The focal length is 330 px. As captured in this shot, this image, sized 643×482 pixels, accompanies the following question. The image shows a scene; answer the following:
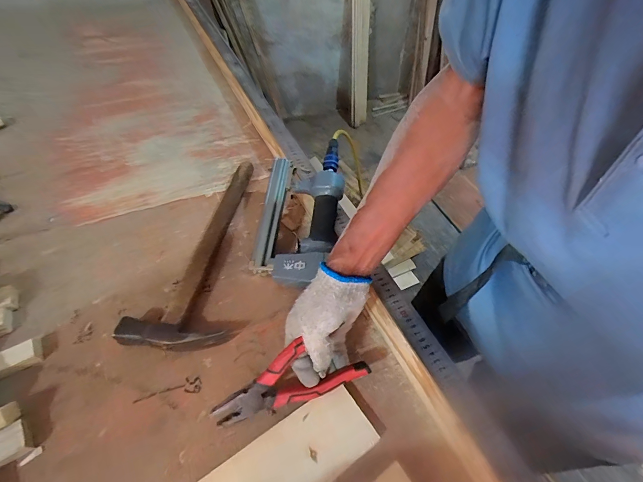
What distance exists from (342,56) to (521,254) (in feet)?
6.073

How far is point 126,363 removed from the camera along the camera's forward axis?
44.6 cm

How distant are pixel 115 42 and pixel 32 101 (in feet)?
1.008

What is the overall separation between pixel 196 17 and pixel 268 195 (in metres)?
1.040

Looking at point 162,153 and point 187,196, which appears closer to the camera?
point 187,196

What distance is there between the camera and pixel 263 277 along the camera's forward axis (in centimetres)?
53.1

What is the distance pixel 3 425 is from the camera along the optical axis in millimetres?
374

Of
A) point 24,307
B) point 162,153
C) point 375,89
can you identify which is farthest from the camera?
point 375,89

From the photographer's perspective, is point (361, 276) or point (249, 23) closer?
point (361, 276)

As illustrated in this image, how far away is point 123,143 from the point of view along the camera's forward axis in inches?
29.72

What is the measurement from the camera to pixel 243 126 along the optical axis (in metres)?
0.796

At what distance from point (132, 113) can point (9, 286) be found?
0.507 m

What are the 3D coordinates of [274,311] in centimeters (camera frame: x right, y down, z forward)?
(-7.0, 10.7, 49.9)

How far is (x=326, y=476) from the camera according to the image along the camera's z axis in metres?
0.360

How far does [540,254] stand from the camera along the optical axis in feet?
0.970

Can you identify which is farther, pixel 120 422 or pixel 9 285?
pixel 9 285

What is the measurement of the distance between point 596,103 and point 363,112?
2055mm

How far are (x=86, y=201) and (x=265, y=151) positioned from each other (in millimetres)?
365

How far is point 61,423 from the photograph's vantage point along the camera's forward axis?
1.311 ft

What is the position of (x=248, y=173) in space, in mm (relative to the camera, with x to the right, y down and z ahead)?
(-145, -133, 657)

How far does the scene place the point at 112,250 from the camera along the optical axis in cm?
55.7

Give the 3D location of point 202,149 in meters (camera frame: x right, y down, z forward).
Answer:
(-0.268, -0.206, 0.746)

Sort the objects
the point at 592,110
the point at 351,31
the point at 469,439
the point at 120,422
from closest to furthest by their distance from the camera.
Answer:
the point at 592,110
the point at 469,439
the point at 120,422
the point at 351,31
